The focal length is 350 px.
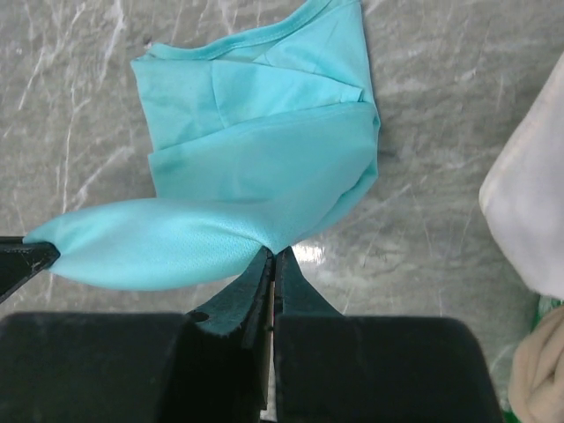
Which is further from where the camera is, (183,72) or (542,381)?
(183,72)

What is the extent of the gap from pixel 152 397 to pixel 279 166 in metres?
0.27

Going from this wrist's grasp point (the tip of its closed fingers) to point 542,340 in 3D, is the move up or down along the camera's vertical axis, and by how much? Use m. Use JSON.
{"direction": "down", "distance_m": 0.071}

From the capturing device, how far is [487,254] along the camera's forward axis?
30.1 centimetres

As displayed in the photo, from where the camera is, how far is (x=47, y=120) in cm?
40.8

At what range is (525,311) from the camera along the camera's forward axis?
29.9 cm

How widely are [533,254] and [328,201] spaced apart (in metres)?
0.15

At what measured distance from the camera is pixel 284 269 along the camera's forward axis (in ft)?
0.37

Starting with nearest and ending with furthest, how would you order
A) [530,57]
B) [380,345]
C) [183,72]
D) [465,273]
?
[380,345]
[530,57]
[465,273]
[183,72]

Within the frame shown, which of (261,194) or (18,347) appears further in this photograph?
(261,194)

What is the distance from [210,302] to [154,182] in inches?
11.64

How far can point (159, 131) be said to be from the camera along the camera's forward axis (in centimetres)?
35.2

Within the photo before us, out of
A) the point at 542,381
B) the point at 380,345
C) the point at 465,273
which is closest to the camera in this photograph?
the point at 380,345

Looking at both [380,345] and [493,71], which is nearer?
[380,345]

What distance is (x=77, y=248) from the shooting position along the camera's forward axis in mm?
228

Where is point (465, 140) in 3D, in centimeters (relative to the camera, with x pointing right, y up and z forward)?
(15.0, 5.8, 29.1)

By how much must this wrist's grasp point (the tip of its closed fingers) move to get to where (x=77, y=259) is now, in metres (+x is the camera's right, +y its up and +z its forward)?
(-0.133, -0.014, 0.076)

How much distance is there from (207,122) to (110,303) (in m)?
0.26

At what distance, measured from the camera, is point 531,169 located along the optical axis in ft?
0.81

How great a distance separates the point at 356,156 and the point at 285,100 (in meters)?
0.09

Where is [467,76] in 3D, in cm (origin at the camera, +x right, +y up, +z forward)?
(14.7, 11.0, 28.3)

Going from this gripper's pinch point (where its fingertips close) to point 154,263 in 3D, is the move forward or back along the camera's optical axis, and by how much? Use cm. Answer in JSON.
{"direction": "forward", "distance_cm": 2.5}

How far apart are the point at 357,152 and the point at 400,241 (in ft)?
0.33

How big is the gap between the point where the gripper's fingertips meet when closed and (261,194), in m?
0.15

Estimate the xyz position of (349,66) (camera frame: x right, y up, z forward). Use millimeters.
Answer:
(51, 121, 292)

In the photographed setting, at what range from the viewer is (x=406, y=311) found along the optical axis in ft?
1.08

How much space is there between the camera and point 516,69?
0.27 metres
